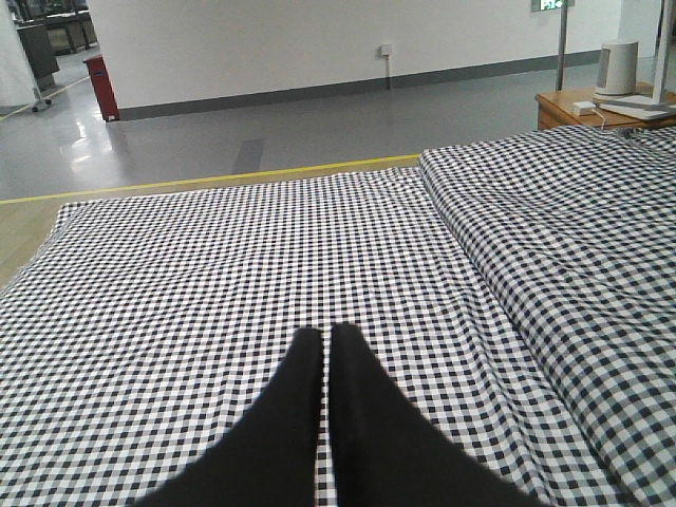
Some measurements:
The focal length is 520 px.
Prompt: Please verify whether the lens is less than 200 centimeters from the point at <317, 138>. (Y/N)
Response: N

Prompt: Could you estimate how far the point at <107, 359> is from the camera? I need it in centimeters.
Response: 87.2 centimeters

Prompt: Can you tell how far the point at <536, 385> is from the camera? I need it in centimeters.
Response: 69.1 centimeters

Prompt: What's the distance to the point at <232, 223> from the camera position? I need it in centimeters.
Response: 129.6 centimeters

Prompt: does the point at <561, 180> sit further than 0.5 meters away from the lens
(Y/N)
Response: Y

